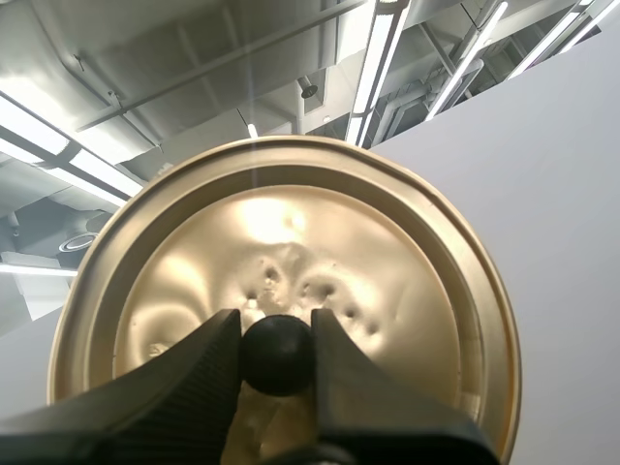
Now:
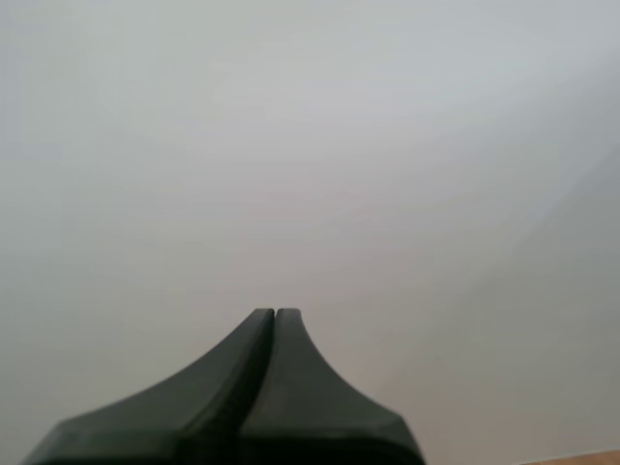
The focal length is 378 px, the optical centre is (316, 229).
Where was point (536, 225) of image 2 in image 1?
out of view
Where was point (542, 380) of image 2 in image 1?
out of view
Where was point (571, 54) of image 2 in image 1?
out of view
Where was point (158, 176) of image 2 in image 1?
out of view
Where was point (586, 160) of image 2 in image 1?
out of view
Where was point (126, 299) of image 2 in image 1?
out of view
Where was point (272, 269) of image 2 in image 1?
out of view
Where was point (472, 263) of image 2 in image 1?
out of view
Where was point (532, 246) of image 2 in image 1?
out of view
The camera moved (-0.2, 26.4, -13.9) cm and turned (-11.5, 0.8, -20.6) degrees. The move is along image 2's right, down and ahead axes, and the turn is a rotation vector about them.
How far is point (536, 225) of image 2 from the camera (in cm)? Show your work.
In image 1: out of view, so can't triangulate
Estimated depth ≈ 54.2 cm
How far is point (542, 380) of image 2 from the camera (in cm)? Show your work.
In image 1: out of view, so can't triangulate
Estimated depth ≈ 56.3 cm
